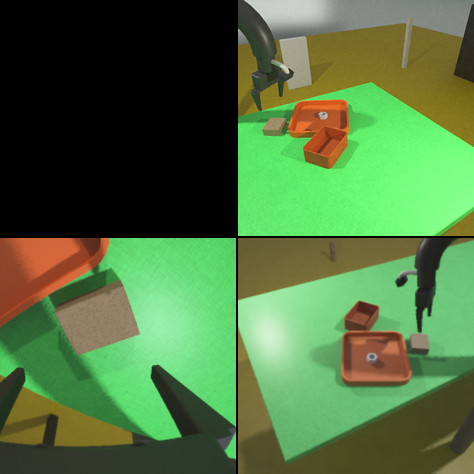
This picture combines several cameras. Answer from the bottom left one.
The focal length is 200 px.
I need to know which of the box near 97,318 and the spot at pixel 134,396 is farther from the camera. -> spot at pixel 134,396
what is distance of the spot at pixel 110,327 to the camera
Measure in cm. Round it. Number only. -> 22
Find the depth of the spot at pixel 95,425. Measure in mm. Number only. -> 1583
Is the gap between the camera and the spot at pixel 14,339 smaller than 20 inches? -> Yes
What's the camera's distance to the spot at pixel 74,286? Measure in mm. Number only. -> 216
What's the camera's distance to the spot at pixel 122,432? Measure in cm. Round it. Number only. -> 168
